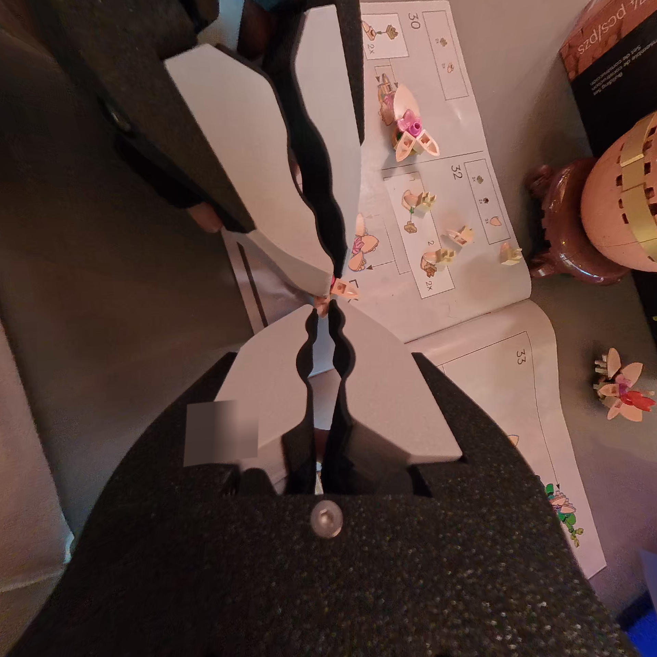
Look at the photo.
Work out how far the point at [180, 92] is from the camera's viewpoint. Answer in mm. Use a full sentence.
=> In this image, the depth of the point at [180, 92] is roughly 63mm.
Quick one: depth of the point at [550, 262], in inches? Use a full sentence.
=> The estimated depth of the point at [550, 262] from the camera is 6.8in.
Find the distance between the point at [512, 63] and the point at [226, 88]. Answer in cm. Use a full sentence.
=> The point at [512, 63] and the point at [226, 88] are 22.9cm apart.
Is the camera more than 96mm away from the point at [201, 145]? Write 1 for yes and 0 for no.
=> 0
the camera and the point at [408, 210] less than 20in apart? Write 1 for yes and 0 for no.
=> 1
